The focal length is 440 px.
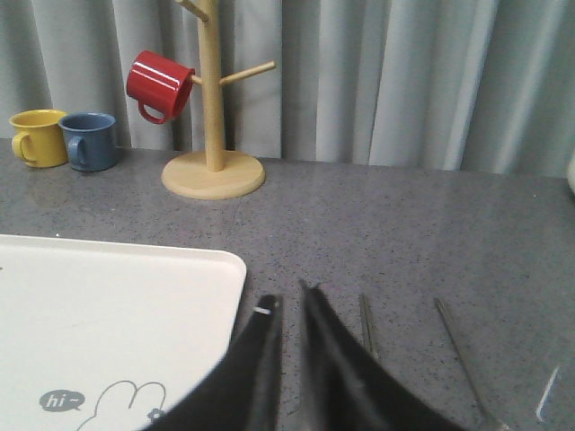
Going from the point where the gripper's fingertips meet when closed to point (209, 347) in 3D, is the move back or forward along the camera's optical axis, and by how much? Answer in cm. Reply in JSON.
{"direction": "forward", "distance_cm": 25.8}

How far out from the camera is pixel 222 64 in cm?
66.7

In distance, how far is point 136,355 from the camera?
36.4cm

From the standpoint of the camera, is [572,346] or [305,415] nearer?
[305,415]

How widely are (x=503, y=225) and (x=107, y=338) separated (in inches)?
18.74

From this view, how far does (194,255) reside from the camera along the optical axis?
473mm

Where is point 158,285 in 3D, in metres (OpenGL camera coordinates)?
(-0.125, -0.079, -0.439)

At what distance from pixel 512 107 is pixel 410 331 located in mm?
442

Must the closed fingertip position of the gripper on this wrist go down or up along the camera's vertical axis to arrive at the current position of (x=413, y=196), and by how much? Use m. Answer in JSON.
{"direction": "up", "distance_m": 0.045}

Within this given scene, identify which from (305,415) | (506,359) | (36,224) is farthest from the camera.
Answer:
(36,224)

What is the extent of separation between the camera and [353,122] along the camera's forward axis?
703 millimetres

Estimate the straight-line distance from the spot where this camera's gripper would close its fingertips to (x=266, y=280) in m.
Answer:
0.342

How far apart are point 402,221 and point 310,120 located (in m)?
0.239

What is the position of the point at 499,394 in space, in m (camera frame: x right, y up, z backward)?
(0.168, -0.148, -0.348)

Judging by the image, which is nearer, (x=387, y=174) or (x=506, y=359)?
(x=506, y=359)

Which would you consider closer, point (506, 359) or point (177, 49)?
point (506, 359)

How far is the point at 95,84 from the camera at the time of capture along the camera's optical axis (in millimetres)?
706

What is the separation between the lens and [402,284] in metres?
0.459

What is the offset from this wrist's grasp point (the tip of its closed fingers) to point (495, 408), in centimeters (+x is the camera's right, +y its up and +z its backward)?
(15.6, -12.1, -22.0)

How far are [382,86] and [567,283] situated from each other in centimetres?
35.6

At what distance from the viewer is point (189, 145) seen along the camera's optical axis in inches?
29.51

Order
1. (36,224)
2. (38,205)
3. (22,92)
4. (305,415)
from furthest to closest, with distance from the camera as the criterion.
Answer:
(22,92) → (38,205) → (36,224) → (305,415)

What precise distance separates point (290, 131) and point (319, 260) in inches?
11.92

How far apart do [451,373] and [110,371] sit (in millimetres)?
272

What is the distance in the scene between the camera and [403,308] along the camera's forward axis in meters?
0.427

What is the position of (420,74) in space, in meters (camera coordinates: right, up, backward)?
(0.199, 0.191, -0.649)

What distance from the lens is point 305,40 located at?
659 millimetres
